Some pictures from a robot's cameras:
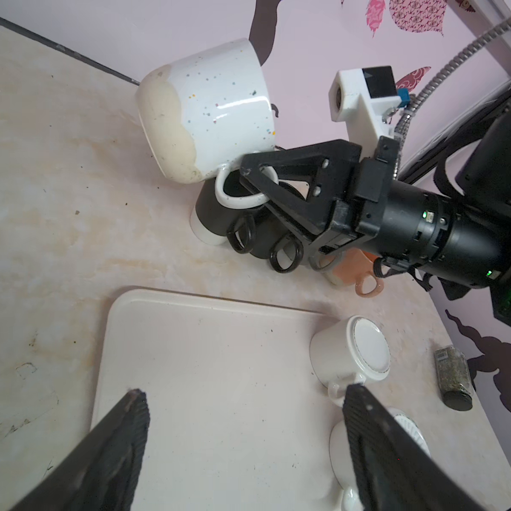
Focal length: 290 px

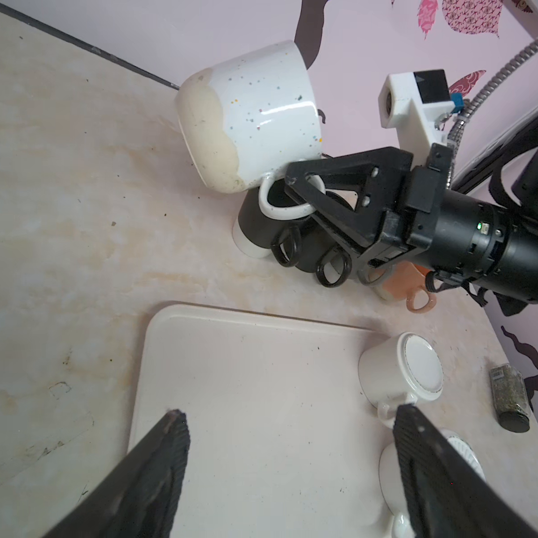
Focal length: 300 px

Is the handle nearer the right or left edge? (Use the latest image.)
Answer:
right
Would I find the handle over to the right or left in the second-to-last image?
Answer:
right
